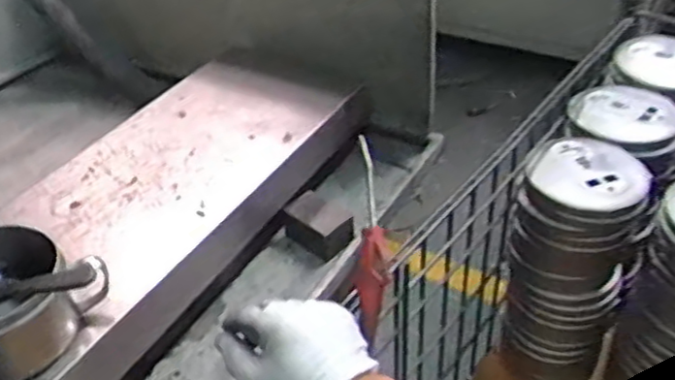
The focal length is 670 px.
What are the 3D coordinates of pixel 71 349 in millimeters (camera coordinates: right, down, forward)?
(-244, 146, 612)

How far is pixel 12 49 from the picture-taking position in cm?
123.9

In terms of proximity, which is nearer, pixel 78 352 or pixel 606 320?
pixel 78 352

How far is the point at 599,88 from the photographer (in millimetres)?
860

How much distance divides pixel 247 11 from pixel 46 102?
0.426 metres

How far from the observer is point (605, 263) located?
2.475 feet

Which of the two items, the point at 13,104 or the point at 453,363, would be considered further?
the point at 13,104

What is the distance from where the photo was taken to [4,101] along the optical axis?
1.227m

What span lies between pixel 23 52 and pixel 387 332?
95.1cm

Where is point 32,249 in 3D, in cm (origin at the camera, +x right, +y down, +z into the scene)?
(-28.4, 5.5, 62.0)

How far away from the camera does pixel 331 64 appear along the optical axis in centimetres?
108.6

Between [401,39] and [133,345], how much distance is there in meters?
0.562

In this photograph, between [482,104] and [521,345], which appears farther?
[482,104]

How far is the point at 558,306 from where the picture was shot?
0.815 m

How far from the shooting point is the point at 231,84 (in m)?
0.993

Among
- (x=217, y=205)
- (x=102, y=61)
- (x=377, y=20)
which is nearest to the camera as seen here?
(x=217, y=205)

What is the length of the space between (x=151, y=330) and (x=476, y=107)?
5.988ft

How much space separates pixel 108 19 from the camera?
1234mm

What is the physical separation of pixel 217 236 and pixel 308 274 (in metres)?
0.131

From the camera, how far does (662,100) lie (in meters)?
0.821

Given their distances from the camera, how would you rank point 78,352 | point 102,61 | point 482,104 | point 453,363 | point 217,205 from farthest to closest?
point 482,104
point 102,61
point 453,363
point 217,205
point 78,352

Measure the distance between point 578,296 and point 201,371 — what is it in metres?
0.447

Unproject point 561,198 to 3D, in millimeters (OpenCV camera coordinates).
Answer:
(239, 9, 713)
